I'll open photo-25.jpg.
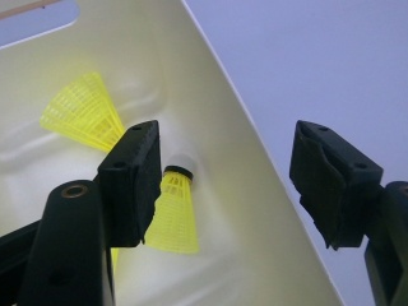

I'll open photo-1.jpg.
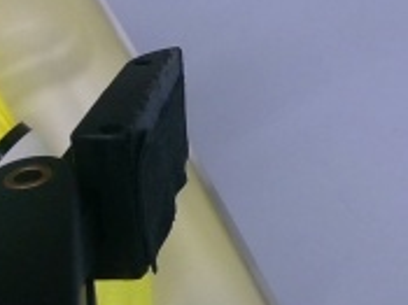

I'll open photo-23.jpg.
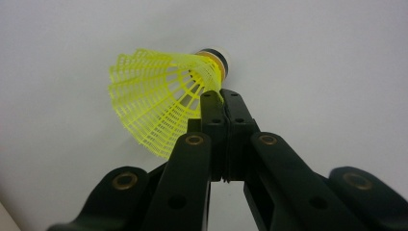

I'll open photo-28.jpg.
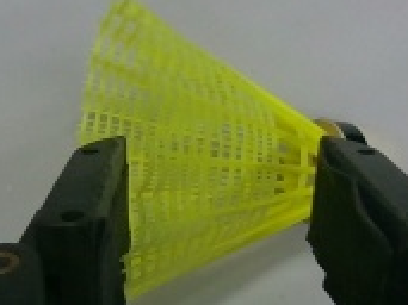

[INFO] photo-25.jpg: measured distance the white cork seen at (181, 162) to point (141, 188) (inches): 6.9
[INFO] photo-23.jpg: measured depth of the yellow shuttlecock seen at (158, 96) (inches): 6.0
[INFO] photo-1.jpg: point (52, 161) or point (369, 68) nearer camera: point (52, 161)
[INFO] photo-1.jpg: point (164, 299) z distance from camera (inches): 9.9
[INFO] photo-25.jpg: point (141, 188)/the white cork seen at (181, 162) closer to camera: point (141, 188)
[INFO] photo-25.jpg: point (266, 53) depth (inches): 11.9
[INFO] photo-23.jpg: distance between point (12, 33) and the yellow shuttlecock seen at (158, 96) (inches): 4.8
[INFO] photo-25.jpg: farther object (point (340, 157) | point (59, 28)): point (59, 28)
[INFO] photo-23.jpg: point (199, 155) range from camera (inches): 2.8
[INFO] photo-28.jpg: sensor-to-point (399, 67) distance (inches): 6.3
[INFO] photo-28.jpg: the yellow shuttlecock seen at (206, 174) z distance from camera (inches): 4.7
